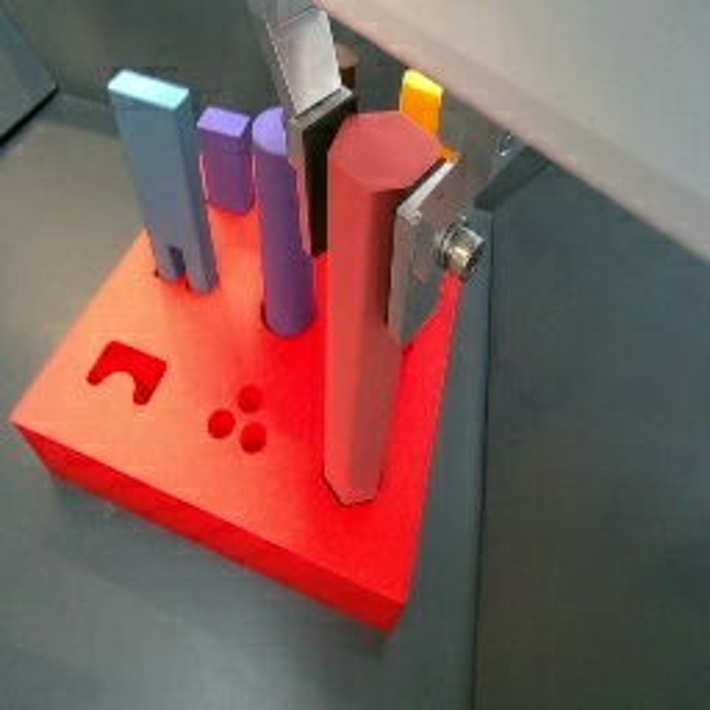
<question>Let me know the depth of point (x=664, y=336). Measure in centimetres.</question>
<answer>24.7</answer>
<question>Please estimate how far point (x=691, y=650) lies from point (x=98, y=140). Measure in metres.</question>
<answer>0.551</answer>
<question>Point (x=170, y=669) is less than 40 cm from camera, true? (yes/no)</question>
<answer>yes</answer>
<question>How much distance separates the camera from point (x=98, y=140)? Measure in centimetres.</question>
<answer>45.0</answer>
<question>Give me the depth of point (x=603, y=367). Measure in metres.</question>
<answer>0.266</answer>
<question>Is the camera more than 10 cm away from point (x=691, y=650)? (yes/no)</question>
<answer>yes</answer>
